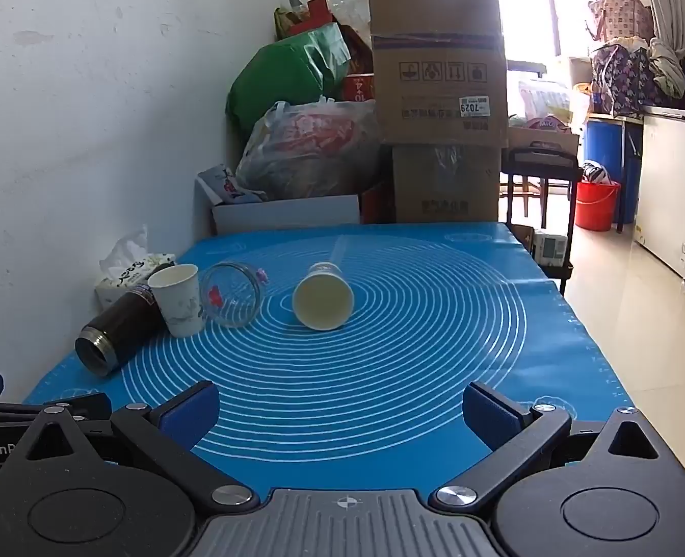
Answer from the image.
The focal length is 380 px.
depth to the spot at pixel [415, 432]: 27.5 centimetres.
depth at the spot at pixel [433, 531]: 4.6 centimetres.
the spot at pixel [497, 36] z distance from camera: 54.8 centimetres.
